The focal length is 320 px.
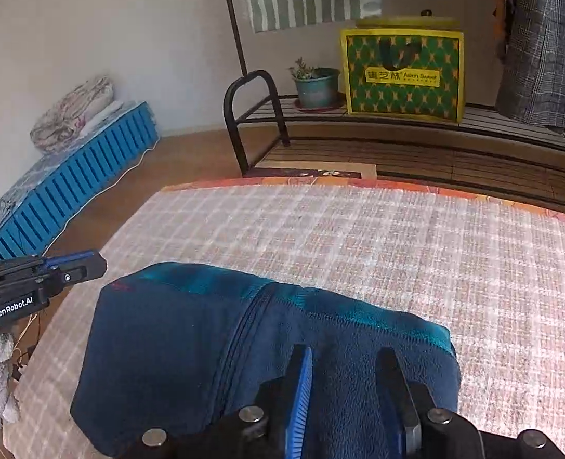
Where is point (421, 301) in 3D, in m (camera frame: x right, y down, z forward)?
(0.141, 0.072, 0.296)

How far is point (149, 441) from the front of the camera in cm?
6.5

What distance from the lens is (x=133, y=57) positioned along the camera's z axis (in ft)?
5.54

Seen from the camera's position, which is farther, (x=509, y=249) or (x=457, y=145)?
(x=457, y=145)

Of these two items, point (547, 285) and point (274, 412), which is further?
point (547, 285)

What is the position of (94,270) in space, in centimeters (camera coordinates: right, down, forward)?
(-15.1, 2.6, 22.0)

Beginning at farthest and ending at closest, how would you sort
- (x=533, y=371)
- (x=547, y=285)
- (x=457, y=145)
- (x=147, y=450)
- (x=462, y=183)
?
(x=457, y=145), (x=462, y=183), (x=547, y=285), (x=533, y=371), (x=147, y=450)

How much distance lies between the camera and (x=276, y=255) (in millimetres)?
406

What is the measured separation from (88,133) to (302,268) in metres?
2.01

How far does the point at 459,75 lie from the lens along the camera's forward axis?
67.0 cm

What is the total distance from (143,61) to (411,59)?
5.513ft

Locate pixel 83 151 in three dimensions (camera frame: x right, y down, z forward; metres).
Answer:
(-1.164, -0.480, 1.550)

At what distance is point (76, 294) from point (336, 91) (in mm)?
937

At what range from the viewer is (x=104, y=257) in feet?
1.90

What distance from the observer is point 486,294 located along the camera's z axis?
0.28 m

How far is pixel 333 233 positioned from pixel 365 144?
905 mm

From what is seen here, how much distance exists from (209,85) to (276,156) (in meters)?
0.72

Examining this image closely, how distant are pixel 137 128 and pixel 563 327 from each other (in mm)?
2200

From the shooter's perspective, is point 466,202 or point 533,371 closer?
point 533,371

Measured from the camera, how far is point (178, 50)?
154.9 centimetres

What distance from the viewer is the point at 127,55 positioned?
5.559 ft

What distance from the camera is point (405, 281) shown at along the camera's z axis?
32.0cm

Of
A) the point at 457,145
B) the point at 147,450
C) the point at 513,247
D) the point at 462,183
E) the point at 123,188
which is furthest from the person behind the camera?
the point at 123,188
